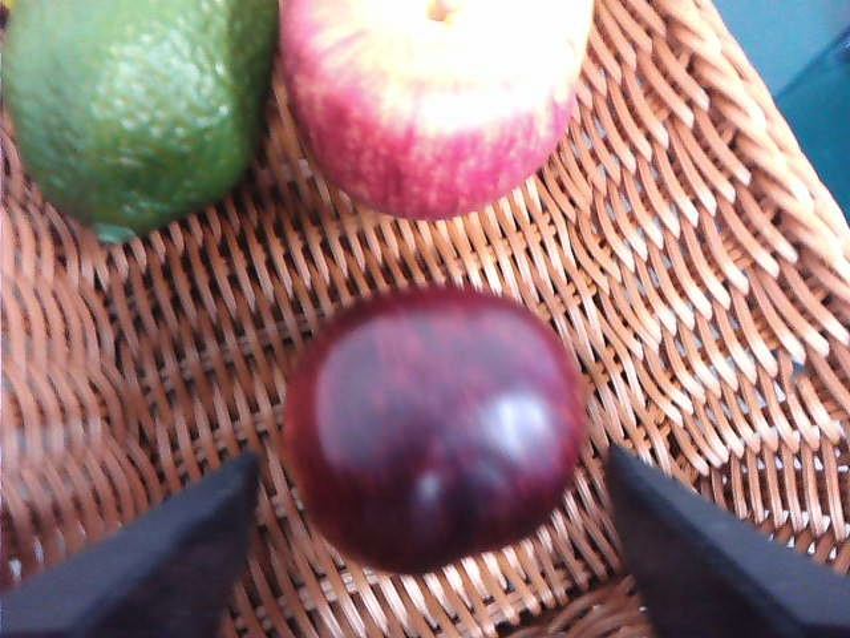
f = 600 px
Can you tell me the distance from the gripper's fingers to the green fruit at (134, 108) in inches? No need to be exact.

4 inches.

Could you tell me the side and height adjustment to line the gripper up with the red-and-yellow apple at (425, 108) in inches? No need to be exact.

0 inches left / 3 inches up.

How far is the wicker basket at (691, 266) from where the fingertips are in inches? No need to be exact.

3 inches.

wrist view, fingers at the plum at (432, 425), up or down?

Up.

Can you tell how far the red-and-yellow apple at (425, 108) is from the camera in inches? No need to be exact.

5 inches.

